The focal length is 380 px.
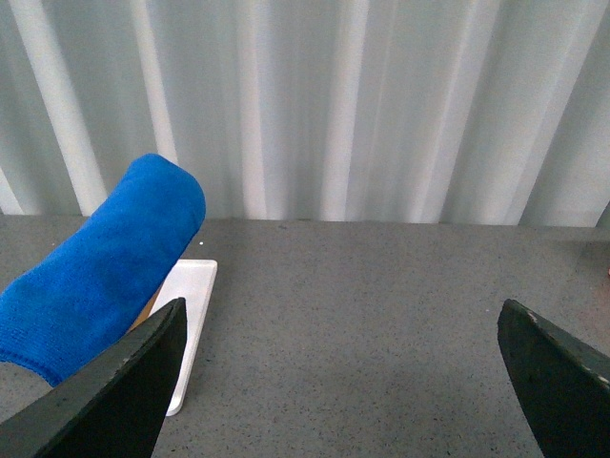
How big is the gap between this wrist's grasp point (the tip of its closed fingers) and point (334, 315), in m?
0.403

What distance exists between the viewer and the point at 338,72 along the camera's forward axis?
0.568 m

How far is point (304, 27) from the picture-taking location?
0.543 m

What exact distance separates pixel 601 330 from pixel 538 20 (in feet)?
1.421

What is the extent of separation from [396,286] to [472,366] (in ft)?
0.498

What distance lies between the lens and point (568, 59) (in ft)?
1.778

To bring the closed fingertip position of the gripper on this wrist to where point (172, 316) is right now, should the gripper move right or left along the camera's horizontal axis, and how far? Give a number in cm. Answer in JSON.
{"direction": "left", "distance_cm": 4.0}

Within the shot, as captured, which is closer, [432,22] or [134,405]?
[134,405]

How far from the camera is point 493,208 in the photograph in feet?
2.291

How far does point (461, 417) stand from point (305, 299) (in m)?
0.231

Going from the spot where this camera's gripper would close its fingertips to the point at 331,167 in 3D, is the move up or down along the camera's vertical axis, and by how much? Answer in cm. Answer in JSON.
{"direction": "up", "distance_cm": 13.5}

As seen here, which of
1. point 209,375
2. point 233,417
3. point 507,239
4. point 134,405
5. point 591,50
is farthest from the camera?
point 507,239

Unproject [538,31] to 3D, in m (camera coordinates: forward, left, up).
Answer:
(0.539, -0.333, 0.291)

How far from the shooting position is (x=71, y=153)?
619 millimetres

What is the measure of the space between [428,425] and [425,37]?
1.677 feet

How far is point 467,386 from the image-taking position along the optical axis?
0.411 metres

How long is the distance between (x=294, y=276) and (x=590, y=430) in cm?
49.6

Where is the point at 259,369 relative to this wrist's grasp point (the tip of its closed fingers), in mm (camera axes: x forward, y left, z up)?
(317, 58, -127)

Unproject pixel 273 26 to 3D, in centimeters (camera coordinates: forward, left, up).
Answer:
(52.9, 4.4, 29.1)

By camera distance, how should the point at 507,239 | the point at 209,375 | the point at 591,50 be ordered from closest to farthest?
the point at 209,375 → the point at 591,50 → the point at 507,239

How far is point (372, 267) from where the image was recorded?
591mm

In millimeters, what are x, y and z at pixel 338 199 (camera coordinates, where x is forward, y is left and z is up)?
(678, -61, 62)

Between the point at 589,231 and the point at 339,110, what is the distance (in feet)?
1.782

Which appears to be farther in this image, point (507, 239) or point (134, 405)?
point (507, 239)

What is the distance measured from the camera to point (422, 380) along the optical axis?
41.6 cm

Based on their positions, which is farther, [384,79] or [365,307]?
[384,79]

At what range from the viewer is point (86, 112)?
59.2cm
